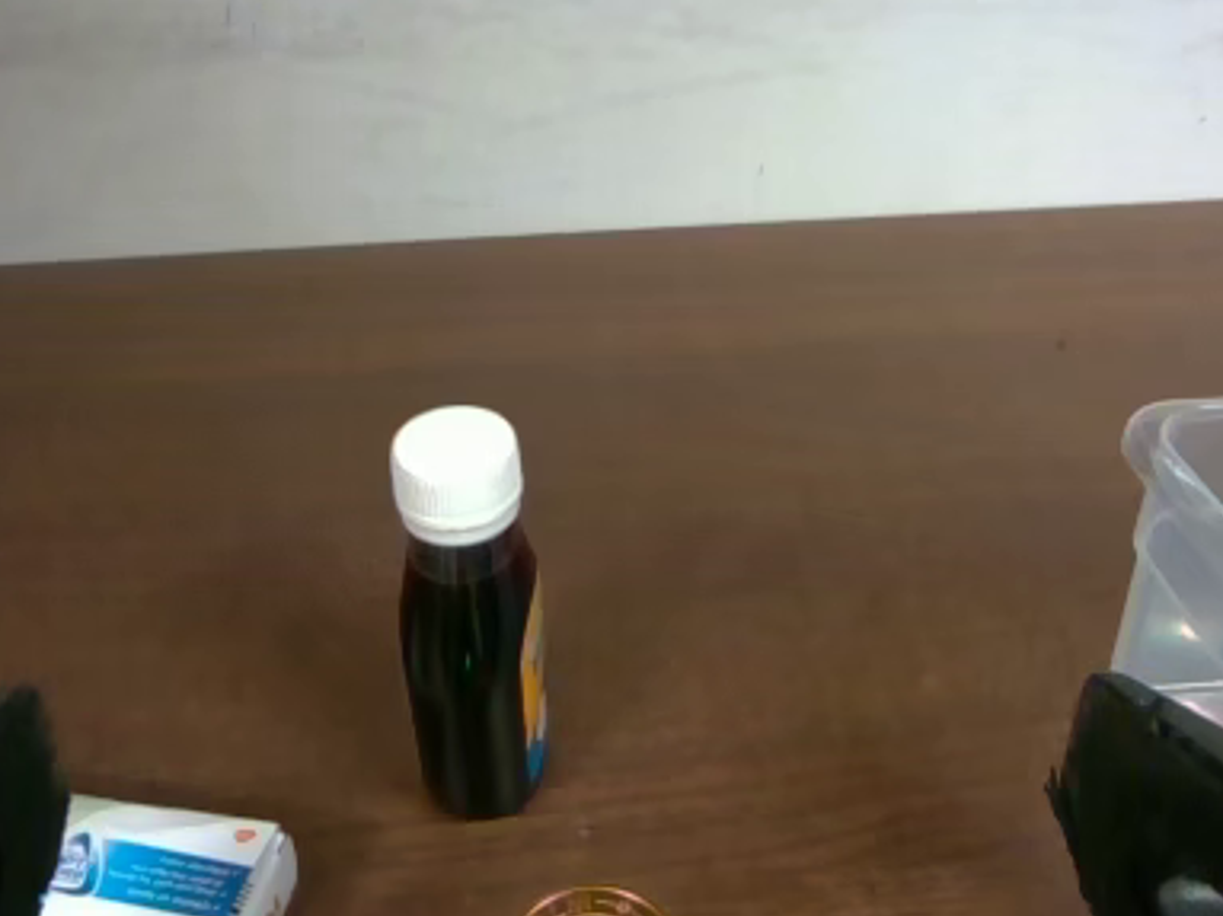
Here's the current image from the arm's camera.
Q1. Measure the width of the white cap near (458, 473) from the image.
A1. 2.9 cm, roughly.

